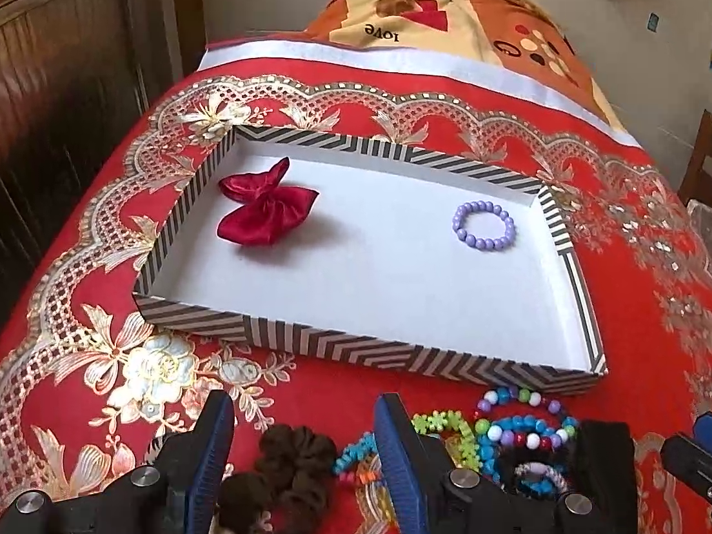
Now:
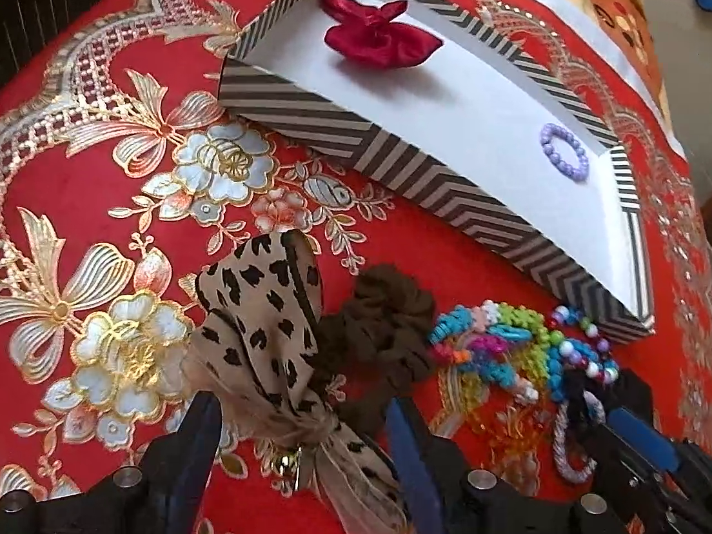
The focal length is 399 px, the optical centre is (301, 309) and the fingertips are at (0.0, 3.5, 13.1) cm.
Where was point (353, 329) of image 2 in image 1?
[252, 481]
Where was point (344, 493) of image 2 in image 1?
out of view
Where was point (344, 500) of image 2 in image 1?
out of view
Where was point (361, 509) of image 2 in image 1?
out of view
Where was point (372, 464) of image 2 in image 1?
out of view
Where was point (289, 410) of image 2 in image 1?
out of view
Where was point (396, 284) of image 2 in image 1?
[287, 438]
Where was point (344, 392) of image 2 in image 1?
[270, 524]
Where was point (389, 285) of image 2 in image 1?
[279, 442]
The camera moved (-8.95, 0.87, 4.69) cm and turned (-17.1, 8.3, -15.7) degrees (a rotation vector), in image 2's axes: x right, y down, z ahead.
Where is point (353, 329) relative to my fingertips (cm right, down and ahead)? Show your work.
In image 1: (252, 481)
Lens distortion: small
Without the rotation = (252, 481) rotated by (17.1, -8.3, 15.7) degrees = (170, 331)
Disparity in x = 170 − 353 = -183 px
Pixels from centre = 170 − 301 = -131 px
Depth = (focal length × move right − pixels from centre × move ahead) ÷ disparity = (399 × (-8.95) − (-131) × 4.69) ÷ (-183) = (-3571.05 − (-614.39)) ÷ (-183) = -2956.66 ÷ (-183) = 16.2 cm
Right of the camera = (x − centre x) × depth ÷ focal length = (353 − 301) × 16.2 ÷ 399 = 2.1 cm
Down from the camera = (y − centre y) × depth ÷ focal length = (329 − 309) × 16.2 ÷ 399 = 0.8 cm
Offset = (right, down, depth) − fingertips = (2.1, 0.8, 16.2) − (0.0, 3.5, 13.1) = (2.1, -2.7, 3.1) cm
Between the fingers? no
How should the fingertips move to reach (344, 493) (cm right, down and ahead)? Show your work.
In image 1: out of view, so can't triangulate
Depth ≈ 14.1 cm
Right of the camera ≈ 1.6 cm
Down from the camera ≈ 7.0 cm
Offset = (right, down, depth) − fingertips = (1.6, 7.0, 14.1) − (0.0, 3.5, 13.1) = (1.6, 3.5, 1.0) cm
Between the fingers? no
